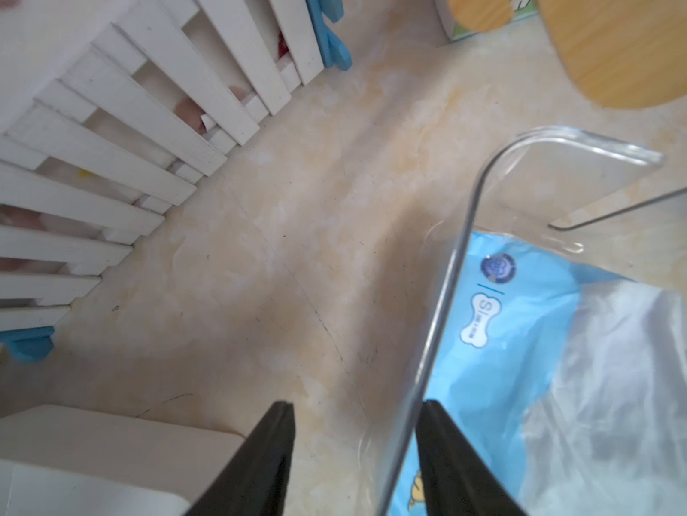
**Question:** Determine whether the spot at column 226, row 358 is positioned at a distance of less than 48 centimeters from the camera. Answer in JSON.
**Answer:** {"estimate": true}

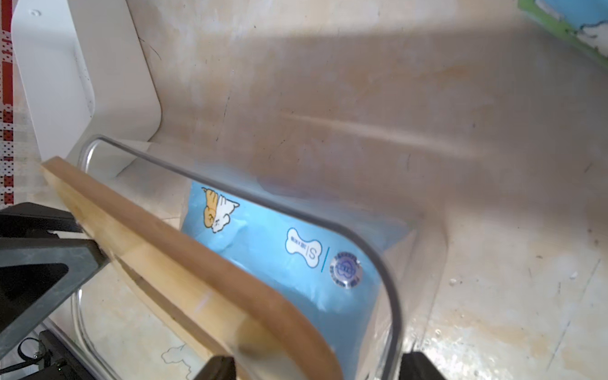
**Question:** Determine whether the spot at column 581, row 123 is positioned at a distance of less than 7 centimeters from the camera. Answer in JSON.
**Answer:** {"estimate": false}

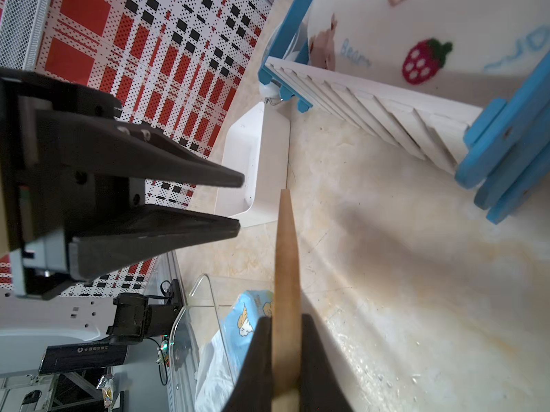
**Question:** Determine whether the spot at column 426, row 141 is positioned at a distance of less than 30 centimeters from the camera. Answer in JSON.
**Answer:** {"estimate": true}

